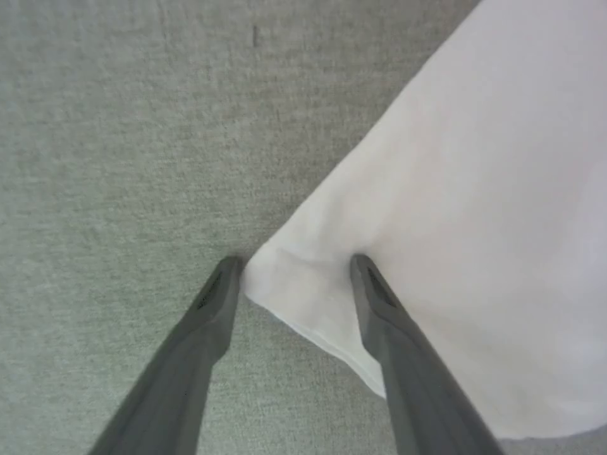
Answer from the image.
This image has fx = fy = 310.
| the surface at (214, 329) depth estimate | 0.08 m. |
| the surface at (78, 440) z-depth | 0.11 m. |
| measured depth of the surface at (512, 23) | 0.08 m. |
